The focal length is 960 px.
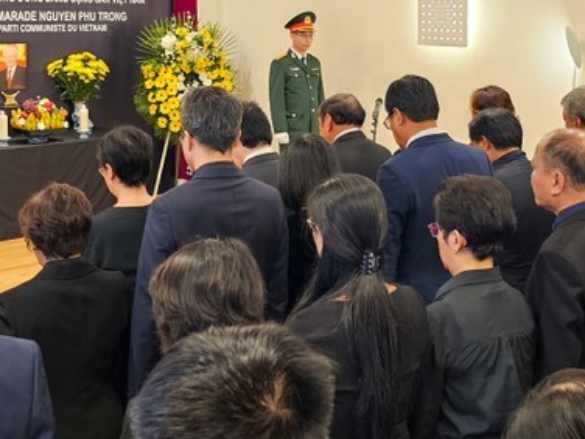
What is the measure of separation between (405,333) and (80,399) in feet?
3.11

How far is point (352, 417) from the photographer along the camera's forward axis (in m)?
2.03

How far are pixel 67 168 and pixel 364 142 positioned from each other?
15.8 ft

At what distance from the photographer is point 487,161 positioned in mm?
3813

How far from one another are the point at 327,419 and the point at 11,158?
736 cm

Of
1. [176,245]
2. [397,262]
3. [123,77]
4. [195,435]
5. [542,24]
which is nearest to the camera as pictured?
[195,435]

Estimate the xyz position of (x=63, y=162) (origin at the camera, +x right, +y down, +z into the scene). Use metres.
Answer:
(-1.98, -0.50, 8.43)

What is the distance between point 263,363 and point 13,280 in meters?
6.14

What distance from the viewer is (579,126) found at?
436cm

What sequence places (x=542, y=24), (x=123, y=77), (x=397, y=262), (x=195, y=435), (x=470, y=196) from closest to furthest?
1. (x=195, y=435)
2. (x=470, y=196)
3. (x=397, y=262)
4. (x=542, y=24)
5. (x=123, y=77)

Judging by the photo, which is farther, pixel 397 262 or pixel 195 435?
pixel 397 262

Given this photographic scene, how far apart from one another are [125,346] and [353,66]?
6378 millimetres

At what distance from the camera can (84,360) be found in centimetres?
256

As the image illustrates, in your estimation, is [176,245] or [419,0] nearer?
[176,245]

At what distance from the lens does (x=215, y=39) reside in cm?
957

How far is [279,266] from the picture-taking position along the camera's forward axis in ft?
10.4

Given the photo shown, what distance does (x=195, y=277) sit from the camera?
6.51ft

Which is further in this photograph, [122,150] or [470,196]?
[122,150]

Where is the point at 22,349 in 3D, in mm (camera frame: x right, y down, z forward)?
(-439, 211, 1611)

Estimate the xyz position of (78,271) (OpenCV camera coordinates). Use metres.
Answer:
(-0.56, 0.13, 2.55)

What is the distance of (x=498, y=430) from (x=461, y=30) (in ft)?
19.0

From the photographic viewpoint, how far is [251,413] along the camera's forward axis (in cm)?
107

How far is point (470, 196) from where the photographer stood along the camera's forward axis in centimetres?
238
